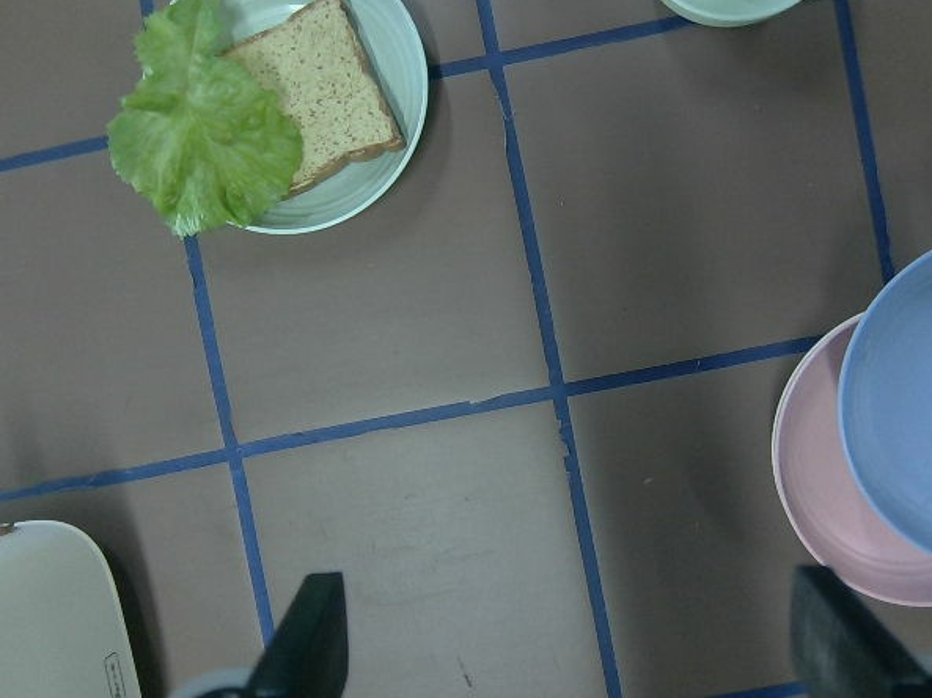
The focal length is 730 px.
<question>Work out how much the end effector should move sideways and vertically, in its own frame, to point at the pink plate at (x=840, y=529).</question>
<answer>To line the gripper up with the pink plate at (x=840, y=529) in its own frame, it should move 21.7 centimetres to the right and 12.5 centimetres down.</answer>
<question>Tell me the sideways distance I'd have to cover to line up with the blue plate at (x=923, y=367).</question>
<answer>For the fingers to line up with the blue plate at (x=923, y=367), the hand should shift 27.2 centimetres to the right.</answer>
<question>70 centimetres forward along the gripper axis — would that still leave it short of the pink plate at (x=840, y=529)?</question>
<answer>no</answer>
